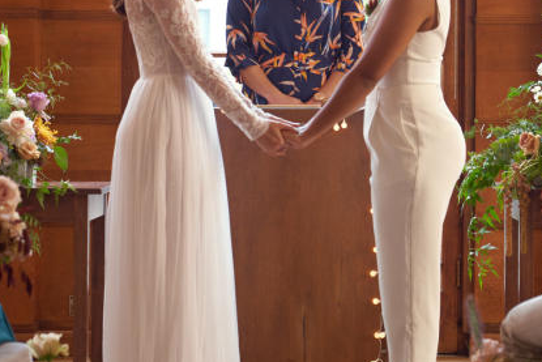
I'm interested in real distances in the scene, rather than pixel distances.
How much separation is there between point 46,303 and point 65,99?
1.00 metres

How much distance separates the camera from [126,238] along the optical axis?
145 inches

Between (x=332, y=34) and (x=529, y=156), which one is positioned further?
(x=332, y=34)

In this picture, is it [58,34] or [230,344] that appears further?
[58,34]

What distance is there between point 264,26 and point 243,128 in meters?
0.94

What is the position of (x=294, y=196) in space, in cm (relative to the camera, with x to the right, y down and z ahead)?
(8, 5, 416)

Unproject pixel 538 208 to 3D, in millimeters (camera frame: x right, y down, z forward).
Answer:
(886, 91, 3932)

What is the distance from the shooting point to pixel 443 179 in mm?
3671

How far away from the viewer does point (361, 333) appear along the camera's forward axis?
4186 millimetres

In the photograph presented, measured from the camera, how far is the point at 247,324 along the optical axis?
420 cm

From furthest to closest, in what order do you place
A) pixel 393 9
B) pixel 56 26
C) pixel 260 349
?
1. pixel 56 26
2. pixel 260 349
3. pixel 393 9

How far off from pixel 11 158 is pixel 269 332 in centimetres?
107

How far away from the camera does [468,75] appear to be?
5.81 m

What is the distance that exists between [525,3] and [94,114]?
218cm

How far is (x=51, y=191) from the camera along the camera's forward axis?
4117mm

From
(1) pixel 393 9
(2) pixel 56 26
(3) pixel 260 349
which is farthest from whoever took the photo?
(2) pixel 56 26

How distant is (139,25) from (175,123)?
33cm

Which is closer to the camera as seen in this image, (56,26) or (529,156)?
(529,156)

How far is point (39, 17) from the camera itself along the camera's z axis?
581cm

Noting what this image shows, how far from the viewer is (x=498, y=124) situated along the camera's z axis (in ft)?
19.0

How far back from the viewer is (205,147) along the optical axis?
12.2 feet

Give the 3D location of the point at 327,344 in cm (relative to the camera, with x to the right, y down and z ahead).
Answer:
(20, 57, 419)

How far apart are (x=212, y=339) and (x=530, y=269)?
3.72 feet
